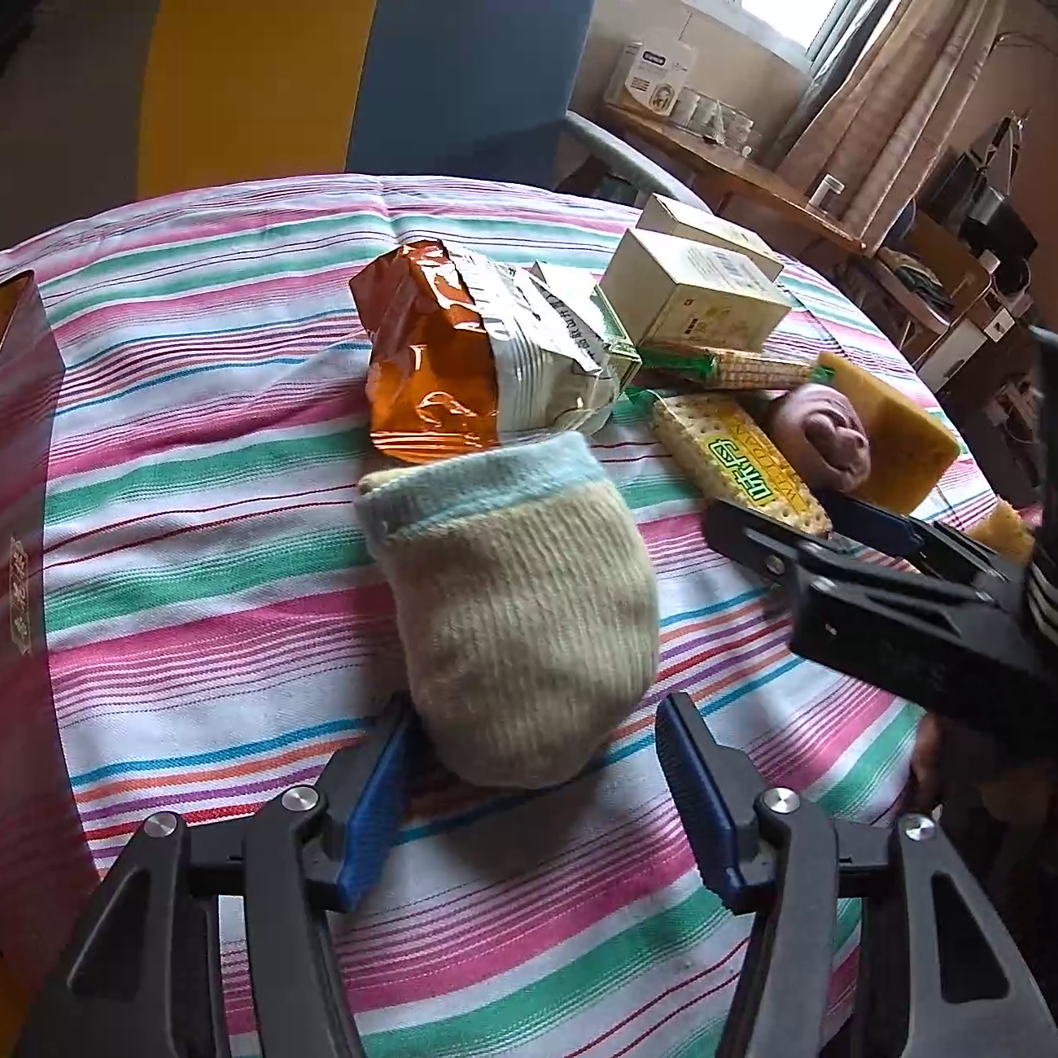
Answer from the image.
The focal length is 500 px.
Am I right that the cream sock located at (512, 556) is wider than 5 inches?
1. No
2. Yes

1

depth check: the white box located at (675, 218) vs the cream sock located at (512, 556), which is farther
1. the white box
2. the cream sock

1

